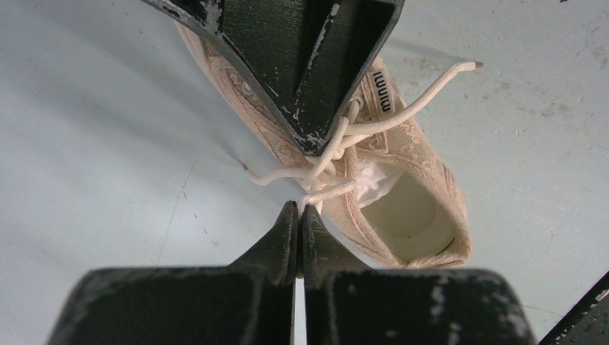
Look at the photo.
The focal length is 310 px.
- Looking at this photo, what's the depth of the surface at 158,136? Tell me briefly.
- Looks like 24.6cm.
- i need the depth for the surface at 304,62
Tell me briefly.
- The surface at 304,62 sits about 11.6cm away.
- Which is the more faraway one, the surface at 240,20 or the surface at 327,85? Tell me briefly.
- The surface at 327,85 sits farther back.
